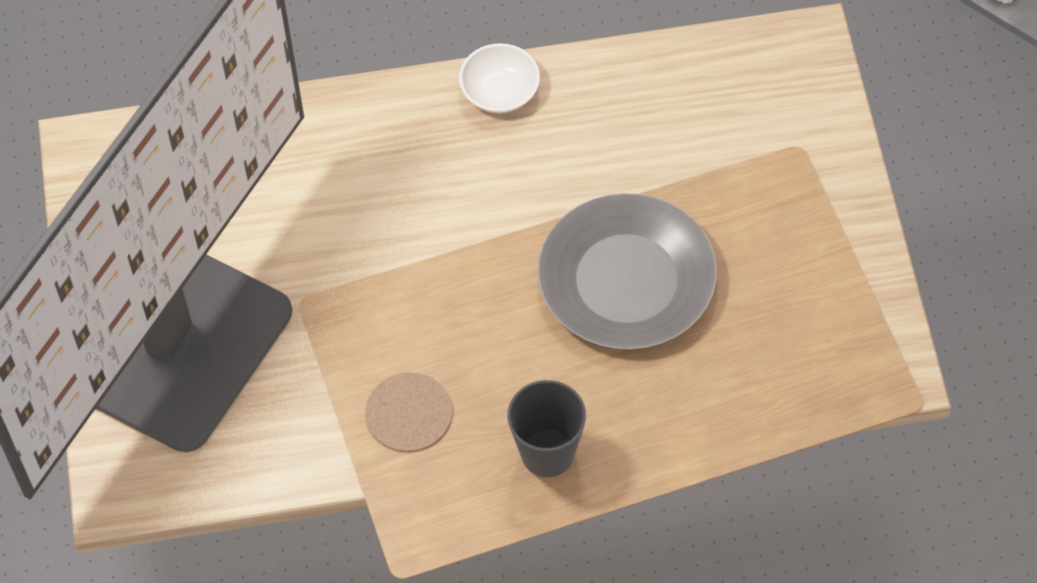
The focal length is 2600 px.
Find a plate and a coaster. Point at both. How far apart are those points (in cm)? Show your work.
Plate: pixel (627, 270), depth ≈ 291.5 cm
Coaster: pixel (408, 412), depth ≈ 283.6 cm
Difference in the image plane ≈ 28.7 cm
Depth difference = 291.5 - 283.6 = 7.9 cm
Distance = √(difference in the image plane² + depth difference²) = √(28.7² + 7.9²) = 29.8 cm
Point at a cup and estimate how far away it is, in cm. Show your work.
Location: (547, 426)
Opposite edges: (528, 469), (558, 381)
Size in pixels = √((558 - 528)² + (469 - 381)²) = 93 px
Actual size ≈ 10.1 cm
Depth = focal length × actual size / size in pixels = 2600 × 10.1 / 93 = 282.4 cm
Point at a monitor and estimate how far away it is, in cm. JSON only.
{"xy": [144, 261], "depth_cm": 267.2}
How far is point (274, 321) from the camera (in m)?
2.890
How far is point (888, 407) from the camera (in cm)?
283.1
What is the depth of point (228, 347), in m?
2.875
